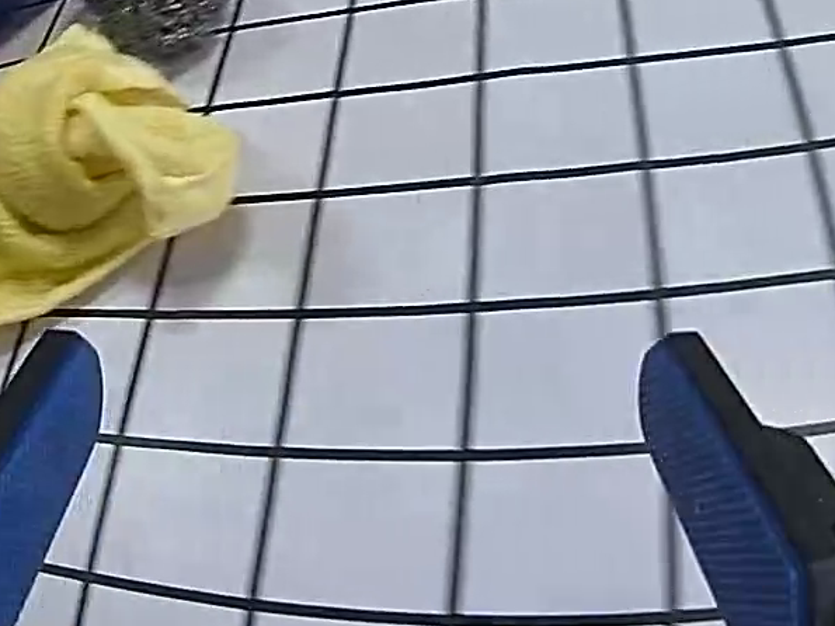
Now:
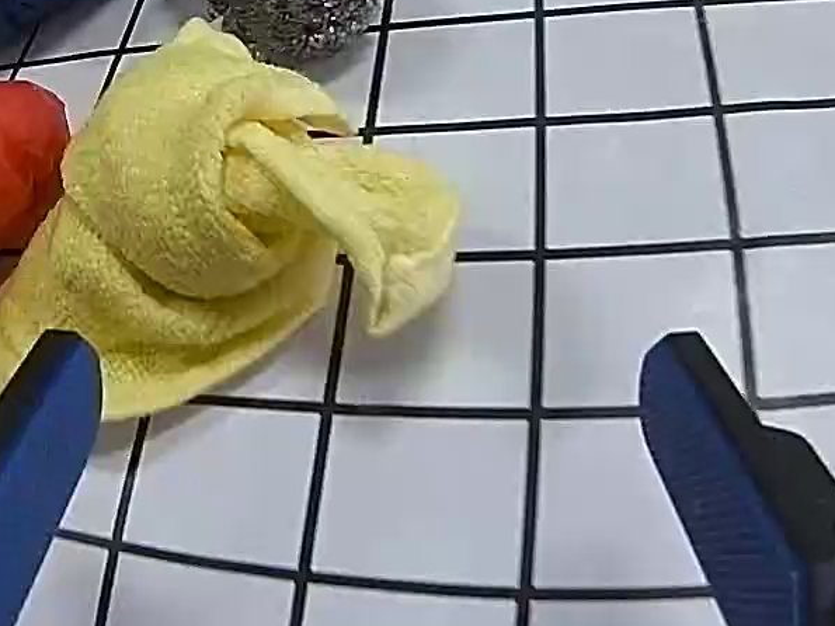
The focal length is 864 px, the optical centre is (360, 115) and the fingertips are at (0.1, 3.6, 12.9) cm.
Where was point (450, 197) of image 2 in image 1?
[223, 139]
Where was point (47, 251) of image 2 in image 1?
out of view
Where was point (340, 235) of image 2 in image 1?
[130, 164]
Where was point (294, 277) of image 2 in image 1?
[126, 211]
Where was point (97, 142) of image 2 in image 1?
out of view
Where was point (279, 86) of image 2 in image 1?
[112, 65]
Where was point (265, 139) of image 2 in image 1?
[96, 103]
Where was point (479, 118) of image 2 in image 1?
[290, 94]
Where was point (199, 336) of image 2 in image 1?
[59, 259]
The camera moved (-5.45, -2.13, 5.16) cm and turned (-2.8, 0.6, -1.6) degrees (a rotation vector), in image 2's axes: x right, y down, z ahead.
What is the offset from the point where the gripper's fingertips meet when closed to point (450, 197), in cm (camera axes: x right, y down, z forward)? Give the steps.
In image 1: (223, 139)
Lens distortion: small
With the camera's turn undone = (223, 139) rotated by (2.8, -0.6, 1.6) degrees = (214, 93)
Parallax in x = 214 - 450 = -236 px
Pixels from centre = 214 - 360 = -146 px
Depth = (focal length · move right - pixels from centre · move ahead) / parallax = (864 · (-5.45) - (-146) · 5.16) / (-236) = (-4708.8 - (-753.36)) / (-236) = -3955.44 / (-236) = 16.8 cm
Right of the camera = (x - centre x) · depth / focal length = (450 - 360) · 16.8 / 864 = 1.8 cm
Down from the camera = (y - centre y) · depth / focal length = (197 - 115) · 16.8 / 864 = 1.6 cm
Offset = (right, down, depth) - fingertips = (1.8, 1.6, 16.8) - (0.1, 3.6, 12.9) = (1.7, -2.0, 3.9) cm
Between the fingers? no
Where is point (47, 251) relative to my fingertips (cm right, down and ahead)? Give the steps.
In image 1: out of view, so can't triangulate
Estimated depth ≈ 20.2 cm
Right of the camera ≈ -7.7 cm
Down from the camera ≈ 3.4 cm
Offset = (right, down, depth) - fingertips = (-7.7, 3.4, 20.2) - (0.1, 3.6, 12.9) = (-7.8, -0.2, 7.3) cm
Between the fingers? no
